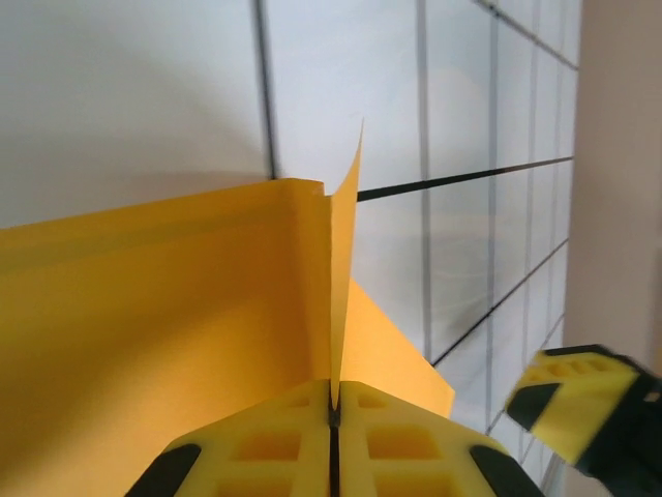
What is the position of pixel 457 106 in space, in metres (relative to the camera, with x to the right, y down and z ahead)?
(0.070, -0.079, 0.223)

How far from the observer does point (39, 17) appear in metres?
0.076

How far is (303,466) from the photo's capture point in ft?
0.190

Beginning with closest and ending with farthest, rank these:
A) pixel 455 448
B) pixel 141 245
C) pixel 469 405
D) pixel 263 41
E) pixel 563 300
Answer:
pixel 455 448 < pixel 141 245 < pixel 263 41 < pixel 469 405 < pixel 563 300

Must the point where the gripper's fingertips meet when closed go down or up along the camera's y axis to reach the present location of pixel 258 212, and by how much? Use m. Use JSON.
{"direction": "up", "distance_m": 0.045}

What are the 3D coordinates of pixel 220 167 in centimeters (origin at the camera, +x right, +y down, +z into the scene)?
(-2.9, -2.2, 11.0)

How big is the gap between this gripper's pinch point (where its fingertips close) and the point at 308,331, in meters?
0.041

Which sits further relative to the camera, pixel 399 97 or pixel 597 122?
pixel 597 122

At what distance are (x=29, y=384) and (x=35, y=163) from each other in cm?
4.3

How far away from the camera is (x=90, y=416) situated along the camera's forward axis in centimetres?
8.7

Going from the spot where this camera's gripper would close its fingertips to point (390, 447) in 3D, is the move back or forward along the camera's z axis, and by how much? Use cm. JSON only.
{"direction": "back", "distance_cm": 2.3}

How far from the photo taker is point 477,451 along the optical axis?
0.061 m

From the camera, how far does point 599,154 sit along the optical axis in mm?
538

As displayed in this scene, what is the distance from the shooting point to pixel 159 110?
0.095 metres

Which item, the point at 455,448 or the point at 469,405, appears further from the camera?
the point at 469,405

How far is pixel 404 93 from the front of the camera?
179mm

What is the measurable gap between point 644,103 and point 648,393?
466mm

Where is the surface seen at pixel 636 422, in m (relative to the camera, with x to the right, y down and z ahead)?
(0.150, 0.084, 0.198)

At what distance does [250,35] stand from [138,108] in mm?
41

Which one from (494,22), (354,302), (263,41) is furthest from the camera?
(494,22)

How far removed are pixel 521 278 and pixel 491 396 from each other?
0.348 feet

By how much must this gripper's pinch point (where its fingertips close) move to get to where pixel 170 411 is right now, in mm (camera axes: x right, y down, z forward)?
(-41, 6, 7)

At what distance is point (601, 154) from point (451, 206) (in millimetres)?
437

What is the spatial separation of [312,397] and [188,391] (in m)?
0.041

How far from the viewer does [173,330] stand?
0.099 meters

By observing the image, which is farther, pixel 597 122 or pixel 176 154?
pixel 597 122

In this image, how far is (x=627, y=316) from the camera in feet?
1.825
